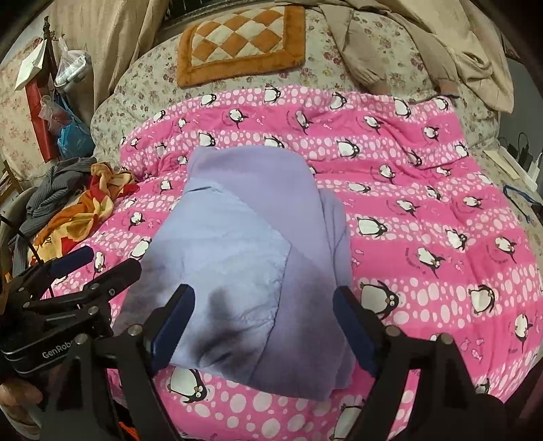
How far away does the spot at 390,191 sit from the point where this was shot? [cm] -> 38.2
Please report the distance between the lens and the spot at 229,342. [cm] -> 12.9
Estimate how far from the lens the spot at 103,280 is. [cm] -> 10.9
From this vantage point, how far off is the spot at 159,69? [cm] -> 48.6
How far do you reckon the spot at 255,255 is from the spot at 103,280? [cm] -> 12.0
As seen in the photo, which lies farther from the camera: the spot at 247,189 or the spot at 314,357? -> spot at 247,189
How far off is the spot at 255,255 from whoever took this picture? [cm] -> 16.9
